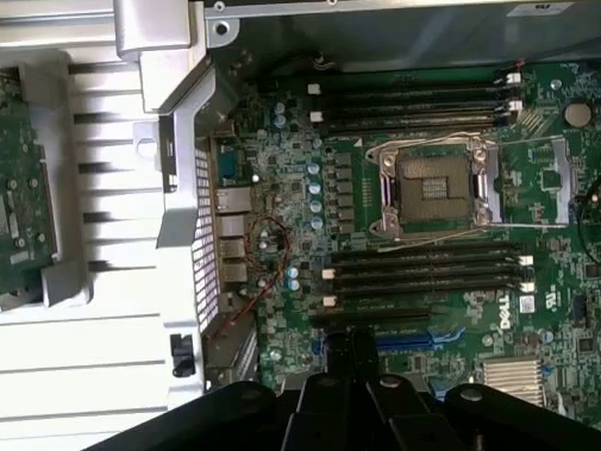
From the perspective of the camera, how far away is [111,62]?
372 mm

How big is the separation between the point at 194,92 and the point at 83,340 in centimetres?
26.1

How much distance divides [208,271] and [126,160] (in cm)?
14.7

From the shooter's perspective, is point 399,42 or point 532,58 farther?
point 532,58

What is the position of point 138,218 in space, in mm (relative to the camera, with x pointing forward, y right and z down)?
(380, -130, -6)

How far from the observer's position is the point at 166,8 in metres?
0.21

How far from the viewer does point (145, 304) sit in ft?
1.26

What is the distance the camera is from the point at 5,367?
39.1cm

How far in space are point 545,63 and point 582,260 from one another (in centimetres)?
15.4

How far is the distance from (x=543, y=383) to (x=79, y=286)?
1.225 feet

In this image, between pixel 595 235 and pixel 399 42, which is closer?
pixel 399 42

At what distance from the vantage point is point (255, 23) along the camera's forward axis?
0.708 ft

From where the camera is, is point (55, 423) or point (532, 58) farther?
point (55, 423)

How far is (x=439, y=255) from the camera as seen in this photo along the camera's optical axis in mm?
357

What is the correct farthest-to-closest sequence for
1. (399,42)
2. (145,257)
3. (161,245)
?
(145,257) > (399,42) > (161,245)

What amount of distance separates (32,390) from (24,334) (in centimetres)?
4.7

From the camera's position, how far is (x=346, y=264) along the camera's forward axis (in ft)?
1.17

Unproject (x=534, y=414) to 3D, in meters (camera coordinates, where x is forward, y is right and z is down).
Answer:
(0.095, 0.048, 0.038)

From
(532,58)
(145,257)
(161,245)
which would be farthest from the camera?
(145,257)

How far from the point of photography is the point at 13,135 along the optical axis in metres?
0.33

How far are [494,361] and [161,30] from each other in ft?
1.07

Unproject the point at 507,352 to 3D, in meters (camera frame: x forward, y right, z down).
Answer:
(0.363, 0.162, 0.099)

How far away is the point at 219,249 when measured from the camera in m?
0.34
